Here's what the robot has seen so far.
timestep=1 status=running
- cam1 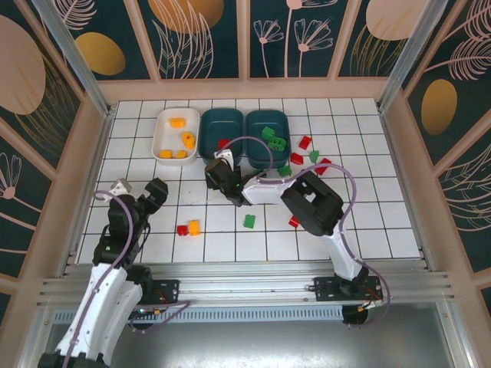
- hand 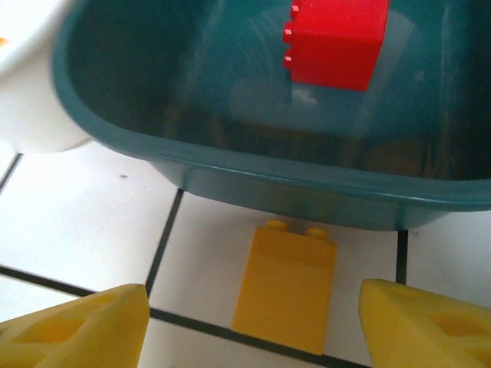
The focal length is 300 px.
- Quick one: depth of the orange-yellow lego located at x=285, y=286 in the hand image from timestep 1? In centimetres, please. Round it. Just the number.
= 11
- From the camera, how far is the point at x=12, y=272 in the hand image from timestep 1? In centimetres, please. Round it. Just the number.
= 14
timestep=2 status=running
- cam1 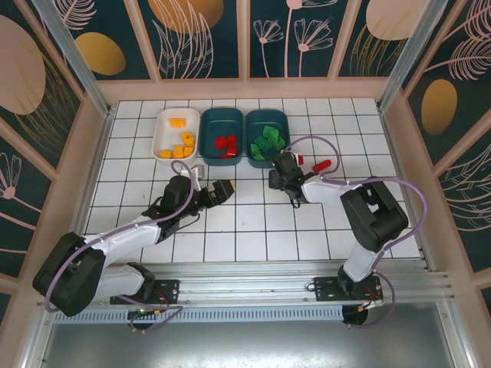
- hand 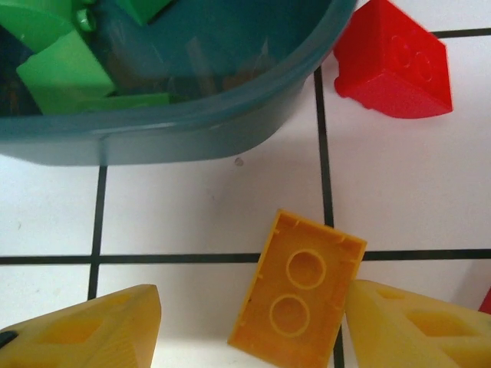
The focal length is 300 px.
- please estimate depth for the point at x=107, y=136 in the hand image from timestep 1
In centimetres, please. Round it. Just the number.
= 8
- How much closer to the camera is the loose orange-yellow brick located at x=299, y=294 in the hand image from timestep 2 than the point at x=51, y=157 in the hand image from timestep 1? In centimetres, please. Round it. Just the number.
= 5
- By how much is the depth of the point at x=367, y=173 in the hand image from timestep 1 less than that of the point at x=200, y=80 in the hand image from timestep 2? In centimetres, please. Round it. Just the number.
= 7
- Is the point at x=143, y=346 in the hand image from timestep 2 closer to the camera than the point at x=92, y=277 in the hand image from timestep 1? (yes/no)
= Yes
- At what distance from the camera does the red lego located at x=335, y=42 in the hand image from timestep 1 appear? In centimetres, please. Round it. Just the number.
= 13
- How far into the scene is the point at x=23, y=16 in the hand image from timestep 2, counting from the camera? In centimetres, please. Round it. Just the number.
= 13
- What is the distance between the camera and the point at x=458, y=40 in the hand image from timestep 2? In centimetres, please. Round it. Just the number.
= 14
